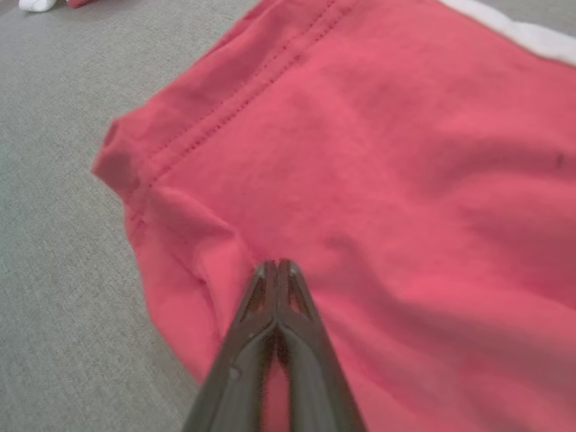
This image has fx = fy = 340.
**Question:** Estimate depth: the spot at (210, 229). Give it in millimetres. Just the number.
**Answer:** 105

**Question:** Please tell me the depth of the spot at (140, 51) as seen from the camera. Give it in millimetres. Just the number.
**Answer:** 236

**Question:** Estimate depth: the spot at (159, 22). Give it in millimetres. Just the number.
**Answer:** 253

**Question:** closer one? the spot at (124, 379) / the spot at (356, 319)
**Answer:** spot at (356, 319)

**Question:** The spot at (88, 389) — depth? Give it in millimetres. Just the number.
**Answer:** 124

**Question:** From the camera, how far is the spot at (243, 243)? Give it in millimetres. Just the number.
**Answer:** 106

